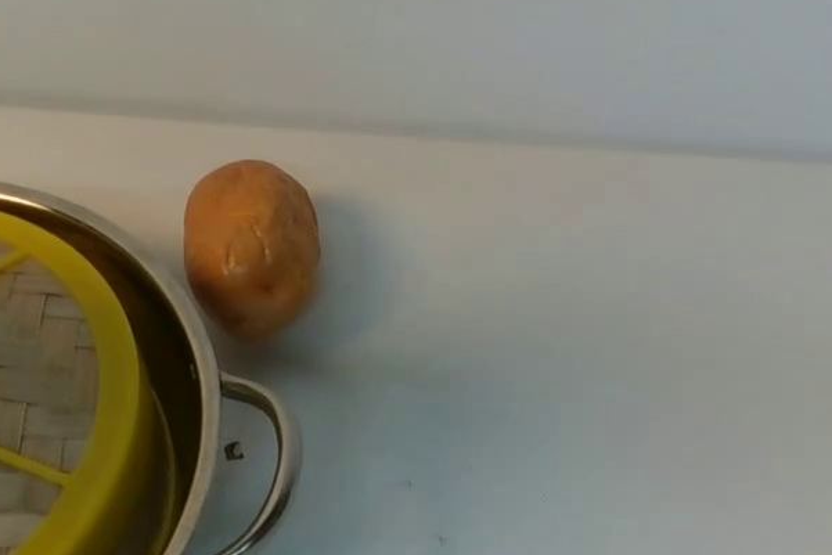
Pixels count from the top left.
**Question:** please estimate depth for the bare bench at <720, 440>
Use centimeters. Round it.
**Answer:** About 55 centimeters.

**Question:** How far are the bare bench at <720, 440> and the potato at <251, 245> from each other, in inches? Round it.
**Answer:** About 9 inches.

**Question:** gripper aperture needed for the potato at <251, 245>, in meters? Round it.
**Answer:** About 0.06 meters.

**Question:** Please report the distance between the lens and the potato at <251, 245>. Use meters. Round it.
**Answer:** About 0.54 meters.

